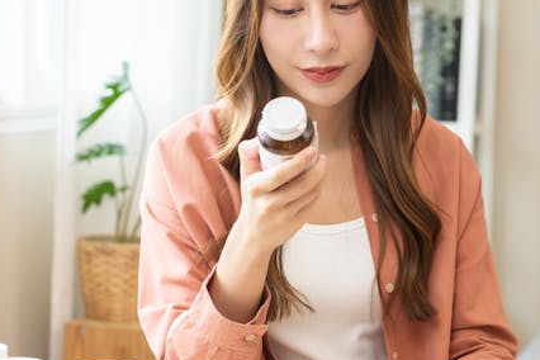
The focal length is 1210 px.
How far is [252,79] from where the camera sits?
1616 mm

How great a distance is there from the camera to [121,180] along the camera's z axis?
2.84 m

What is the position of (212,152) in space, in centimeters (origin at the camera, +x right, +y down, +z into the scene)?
(-8, -4, 159)

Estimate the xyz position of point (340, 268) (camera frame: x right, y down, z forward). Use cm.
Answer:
(9, 12, 162)

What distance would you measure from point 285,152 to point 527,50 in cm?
223

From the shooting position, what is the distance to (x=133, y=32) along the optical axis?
9.12 ft

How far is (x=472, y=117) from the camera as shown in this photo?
3101 mm

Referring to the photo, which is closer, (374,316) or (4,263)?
(374,316)

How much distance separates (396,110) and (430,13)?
59.3 inches

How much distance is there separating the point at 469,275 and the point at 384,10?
39 cm

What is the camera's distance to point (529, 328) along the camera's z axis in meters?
3.38

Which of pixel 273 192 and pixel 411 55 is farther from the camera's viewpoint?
pixel 411 55

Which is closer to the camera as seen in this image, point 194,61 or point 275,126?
point 275,126

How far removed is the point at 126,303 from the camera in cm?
265

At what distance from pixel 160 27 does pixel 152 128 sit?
0.77ft

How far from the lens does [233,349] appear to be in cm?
138

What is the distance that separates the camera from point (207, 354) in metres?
1.37

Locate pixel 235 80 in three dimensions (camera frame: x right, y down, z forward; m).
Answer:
(-0.05, -0.13, 1.61)

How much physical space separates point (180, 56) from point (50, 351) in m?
0.73

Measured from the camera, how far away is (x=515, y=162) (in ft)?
10.9

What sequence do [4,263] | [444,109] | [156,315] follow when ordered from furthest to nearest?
[444,109] > [4,263] > [156,315]

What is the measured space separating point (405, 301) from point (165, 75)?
133 cm

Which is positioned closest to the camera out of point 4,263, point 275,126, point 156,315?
point 275,126
